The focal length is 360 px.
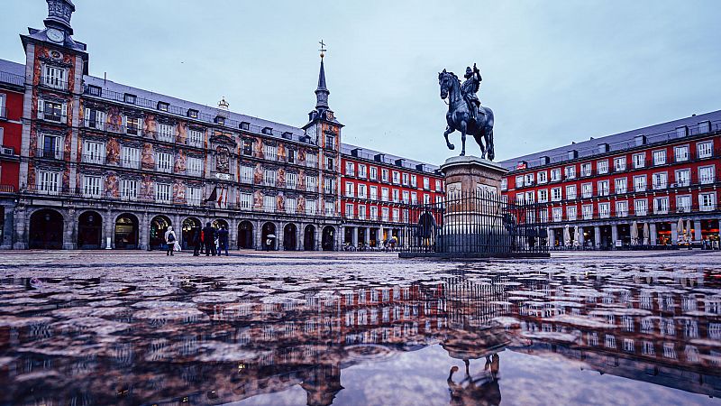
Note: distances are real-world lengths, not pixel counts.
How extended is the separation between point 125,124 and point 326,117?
16.9 meters

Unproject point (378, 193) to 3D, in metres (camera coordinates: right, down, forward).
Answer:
(1.87, -1.01, 38.31)

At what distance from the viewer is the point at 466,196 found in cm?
892

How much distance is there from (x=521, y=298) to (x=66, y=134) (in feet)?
96.0

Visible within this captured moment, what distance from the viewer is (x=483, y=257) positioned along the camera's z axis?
7.68 metres

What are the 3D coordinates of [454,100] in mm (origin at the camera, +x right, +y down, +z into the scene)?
(2620, -2845, 10008)

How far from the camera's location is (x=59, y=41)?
76.4 feet

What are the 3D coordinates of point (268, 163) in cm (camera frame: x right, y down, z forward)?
(-808, -343, 3148)

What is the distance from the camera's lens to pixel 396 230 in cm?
3925

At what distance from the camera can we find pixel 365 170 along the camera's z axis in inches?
1484

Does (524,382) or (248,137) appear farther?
(248,137)

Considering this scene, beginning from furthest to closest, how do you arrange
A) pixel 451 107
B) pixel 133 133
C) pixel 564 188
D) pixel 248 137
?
pixel 564 188, pixel 248 137, pixel 133 133, pixel 451 107

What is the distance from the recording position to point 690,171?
1172 inches

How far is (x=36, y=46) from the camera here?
22266 mm

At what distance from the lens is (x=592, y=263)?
5379 mm

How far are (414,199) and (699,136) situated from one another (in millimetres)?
25116

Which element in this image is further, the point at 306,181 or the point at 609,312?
the point at 306,181

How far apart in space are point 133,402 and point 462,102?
34.1 feet

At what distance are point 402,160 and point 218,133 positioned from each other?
21355 millimetres

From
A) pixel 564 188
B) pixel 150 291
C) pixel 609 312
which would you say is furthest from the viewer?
pixel 564 188

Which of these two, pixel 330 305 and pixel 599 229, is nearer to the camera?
pixel 330 305

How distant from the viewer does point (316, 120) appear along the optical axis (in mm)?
34938

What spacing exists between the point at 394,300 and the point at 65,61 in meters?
30.4
